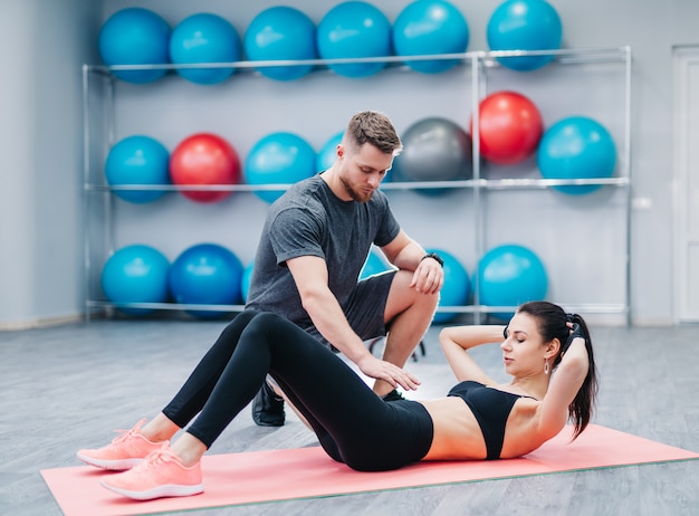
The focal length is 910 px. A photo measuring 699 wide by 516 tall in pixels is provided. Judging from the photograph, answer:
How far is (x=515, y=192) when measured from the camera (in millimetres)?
6746

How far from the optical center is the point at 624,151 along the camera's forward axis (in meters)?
6.53

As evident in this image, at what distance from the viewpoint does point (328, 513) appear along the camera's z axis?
1.99m

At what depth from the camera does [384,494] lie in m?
2.12

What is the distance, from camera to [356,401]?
6.78 feet

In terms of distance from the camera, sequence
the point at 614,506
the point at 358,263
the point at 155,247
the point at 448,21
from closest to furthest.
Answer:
the point at 614,506, the point at 358,263, the point at 448,21, the point at 155,247

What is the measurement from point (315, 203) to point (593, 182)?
154 inches

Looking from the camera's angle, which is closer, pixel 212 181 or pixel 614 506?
pixel 614 506

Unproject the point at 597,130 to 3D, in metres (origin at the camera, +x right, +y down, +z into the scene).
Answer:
(1.67, -0.86, 6.09)

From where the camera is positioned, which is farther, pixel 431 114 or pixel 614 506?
pixel 431 114

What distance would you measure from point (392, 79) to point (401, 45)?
568 millimetres

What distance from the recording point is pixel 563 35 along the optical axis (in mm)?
6621

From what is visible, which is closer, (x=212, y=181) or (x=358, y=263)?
(x=358, y=263)

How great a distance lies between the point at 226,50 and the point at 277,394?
4216 millimetres

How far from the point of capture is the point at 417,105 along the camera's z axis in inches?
270

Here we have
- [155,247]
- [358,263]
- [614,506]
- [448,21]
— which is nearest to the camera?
[614,506]

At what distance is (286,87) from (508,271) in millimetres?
2352

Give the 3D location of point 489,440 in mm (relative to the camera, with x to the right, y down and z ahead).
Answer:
(360, 469, 2334)

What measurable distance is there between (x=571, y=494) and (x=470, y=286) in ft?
14.6

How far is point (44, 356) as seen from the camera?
192 inches

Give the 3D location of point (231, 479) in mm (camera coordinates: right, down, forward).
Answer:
(-294, 553, 2270)

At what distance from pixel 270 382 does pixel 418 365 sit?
1.67 metres

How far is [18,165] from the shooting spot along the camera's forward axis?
6.39 m
